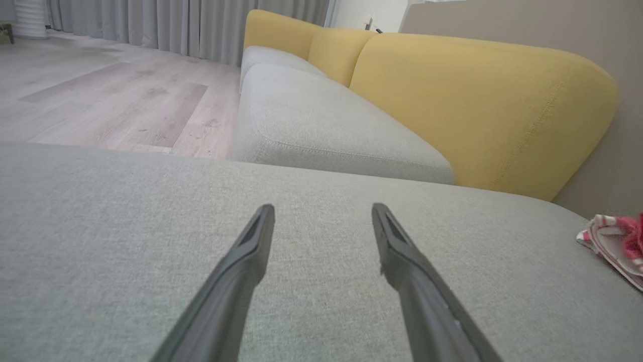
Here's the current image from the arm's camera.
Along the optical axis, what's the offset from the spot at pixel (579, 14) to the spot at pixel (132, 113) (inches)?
19.4
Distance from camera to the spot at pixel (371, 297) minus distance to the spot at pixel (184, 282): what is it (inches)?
0.8
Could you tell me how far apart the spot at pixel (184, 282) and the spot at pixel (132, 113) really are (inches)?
55.8
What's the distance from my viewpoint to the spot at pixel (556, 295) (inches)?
8.2
